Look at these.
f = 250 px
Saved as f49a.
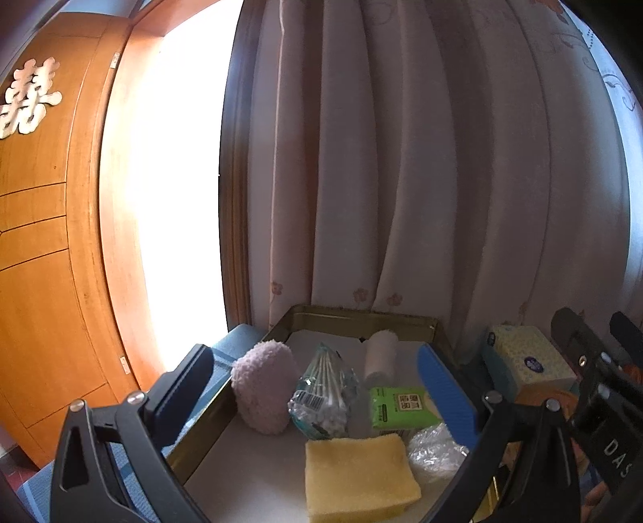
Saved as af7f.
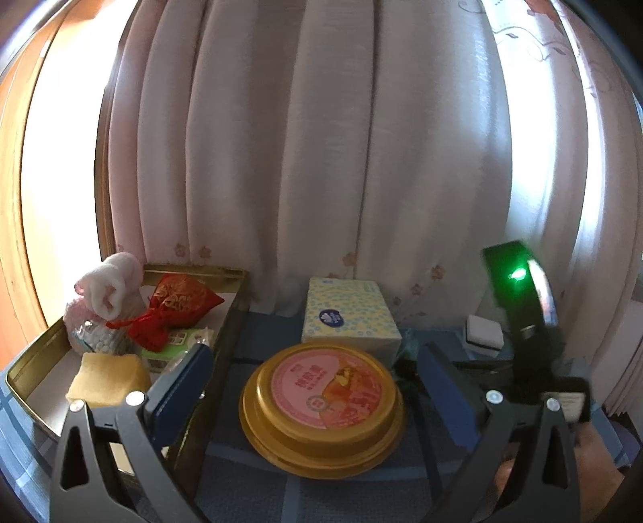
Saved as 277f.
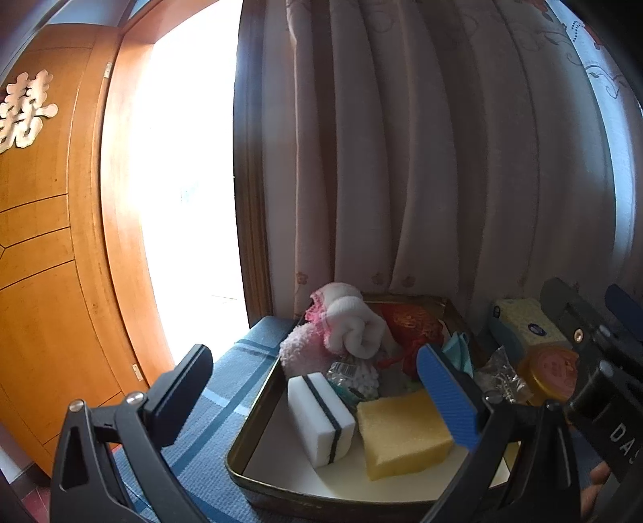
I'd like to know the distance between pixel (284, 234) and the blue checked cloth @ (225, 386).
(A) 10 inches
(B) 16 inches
A
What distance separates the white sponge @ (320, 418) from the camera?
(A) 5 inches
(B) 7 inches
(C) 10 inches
A
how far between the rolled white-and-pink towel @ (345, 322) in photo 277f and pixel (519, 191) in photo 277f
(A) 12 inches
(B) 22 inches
A
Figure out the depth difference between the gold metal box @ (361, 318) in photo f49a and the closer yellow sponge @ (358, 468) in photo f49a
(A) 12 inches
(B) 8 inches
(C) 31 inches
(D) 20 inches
B
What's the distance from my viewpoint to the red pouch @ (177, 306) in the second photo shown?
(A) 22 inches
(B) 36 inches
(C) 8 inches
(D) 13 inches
C
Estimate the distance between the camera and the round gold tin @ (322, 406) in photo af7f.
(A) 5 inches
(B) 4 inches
A
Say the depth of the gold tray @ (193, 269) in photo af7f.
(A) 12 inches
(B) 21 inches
A
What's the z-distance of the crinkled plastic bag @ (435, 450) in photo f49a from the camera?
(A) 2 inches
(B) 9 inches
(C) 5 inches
C
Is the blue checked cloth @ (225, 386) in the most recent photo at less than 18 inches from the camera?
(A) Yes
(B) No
A
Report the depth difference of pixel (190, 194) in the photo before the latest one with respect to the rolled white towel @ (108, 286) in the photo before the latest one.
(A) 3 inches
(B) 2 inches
A
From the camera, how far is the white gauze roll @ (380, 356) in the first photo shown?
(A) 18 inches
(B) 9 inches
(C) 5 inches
B
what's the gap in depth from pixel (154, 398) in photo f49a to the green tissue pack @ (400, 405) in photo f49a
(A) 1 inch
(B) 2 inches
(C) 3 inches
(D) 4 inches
D
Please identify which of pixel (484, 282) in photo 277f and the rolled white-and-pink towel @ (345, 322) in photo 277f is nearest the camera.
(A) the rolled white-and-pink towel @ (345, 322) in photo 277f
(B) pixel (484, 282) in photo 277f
A
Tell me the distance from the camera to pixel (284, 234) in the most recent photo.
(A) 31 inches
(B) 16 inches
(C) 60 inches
B
